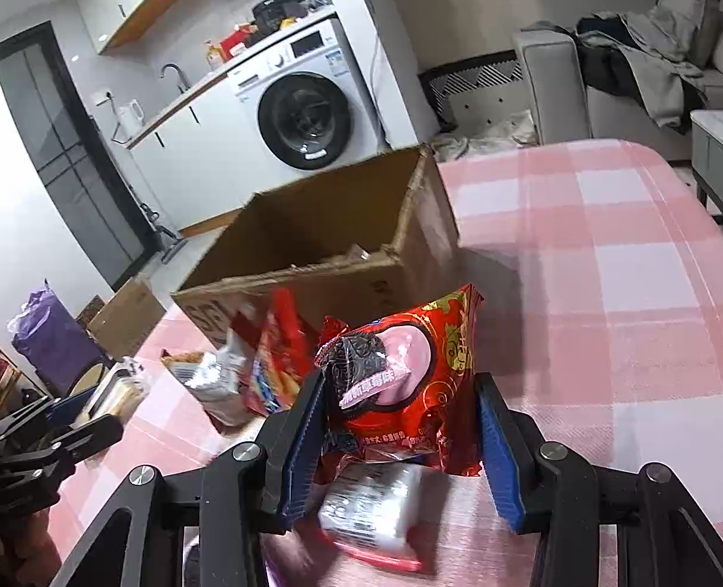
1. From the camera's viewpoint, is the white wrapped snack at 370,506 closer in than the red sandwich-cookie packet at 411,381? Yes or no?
no
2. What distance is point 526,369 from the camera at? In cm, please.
Approximately 23.6 centimeters.
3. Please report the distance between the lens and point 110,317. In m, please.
It's about 1.373 meters away.
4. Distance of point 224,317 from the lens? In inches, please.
It's 11.5 inches away.
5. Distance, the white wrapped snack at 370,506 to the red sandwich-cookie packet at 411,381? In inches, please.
Somewhere around 4.9 inches.
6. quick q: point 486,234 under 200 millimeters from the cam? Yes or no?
no
